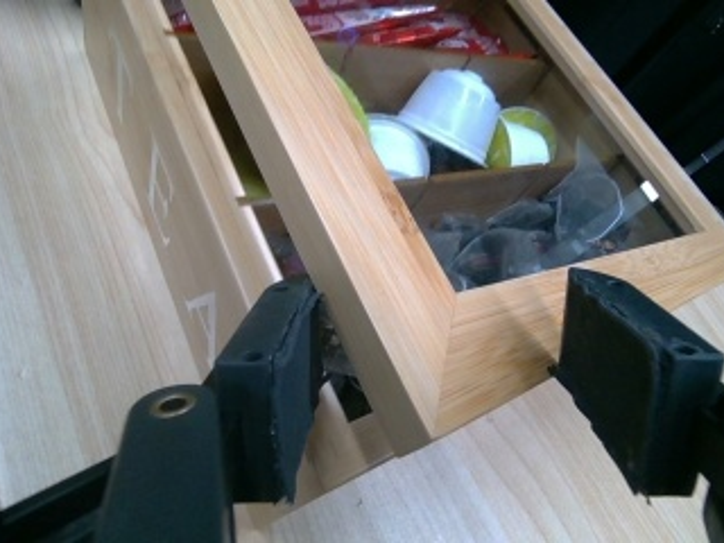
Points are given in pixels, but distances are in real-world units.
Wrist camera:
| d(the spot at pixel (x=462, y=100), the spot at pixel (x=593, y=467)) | 7 in. |
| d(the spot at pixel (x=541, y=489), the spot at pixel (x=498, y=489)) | 1 in. |
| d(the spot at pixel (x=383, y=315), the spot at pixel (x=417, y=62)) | 7 in. |
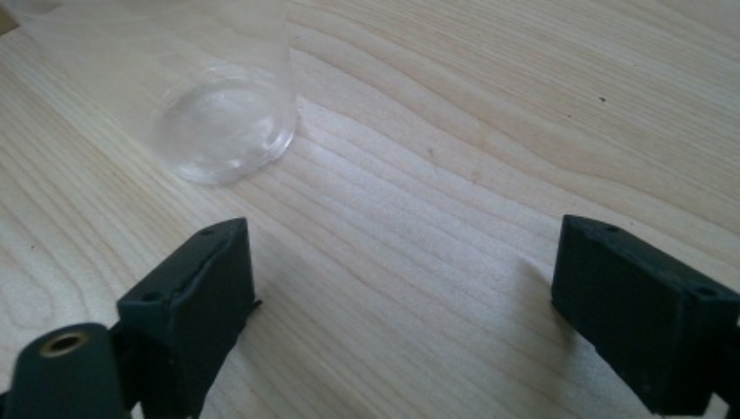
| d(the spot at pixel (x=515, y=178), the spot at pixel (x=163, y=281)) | 4 in. |
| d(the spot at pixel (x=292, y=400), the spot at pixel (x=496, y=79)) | 5 in. |
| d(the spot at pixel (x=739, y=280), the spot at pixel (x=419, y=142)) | 4 in. |
